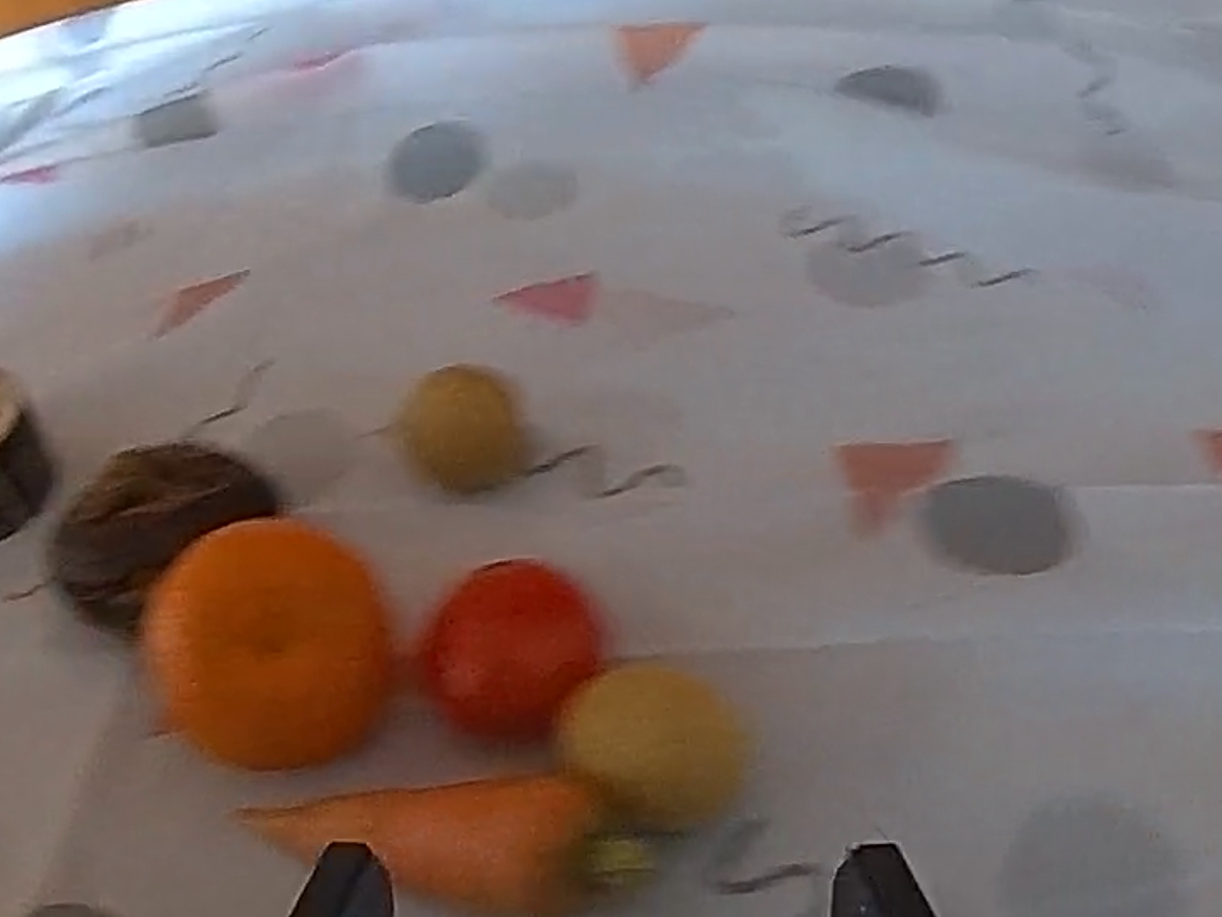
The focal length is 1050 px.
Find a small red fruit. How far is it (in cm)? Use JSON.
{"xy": [513, 639], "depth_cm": 16.0}
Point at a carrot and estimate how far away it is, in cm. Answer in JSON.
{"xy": [513, 846], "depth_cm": 13.8}
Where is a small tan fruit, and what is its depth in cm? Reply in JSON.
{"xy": [645, 732], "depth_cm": 14.8}
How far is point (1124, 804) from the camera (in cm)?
15.2
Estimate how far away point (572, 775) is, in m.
0.147
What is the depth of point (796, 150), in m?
0.279
